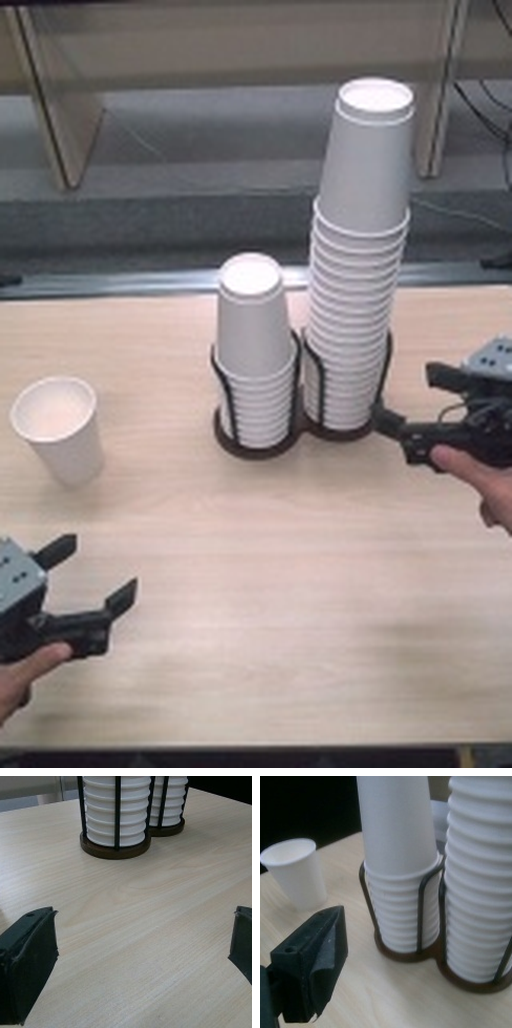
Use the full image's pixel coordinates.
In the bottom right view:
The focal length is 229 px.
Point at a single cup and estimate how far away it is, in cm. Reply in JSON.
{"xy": [295, 870], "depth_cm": 35.8}
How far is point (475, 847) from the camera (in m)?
0.173
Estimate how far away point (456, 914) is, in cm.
21.2
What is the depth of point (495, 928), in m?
0.210
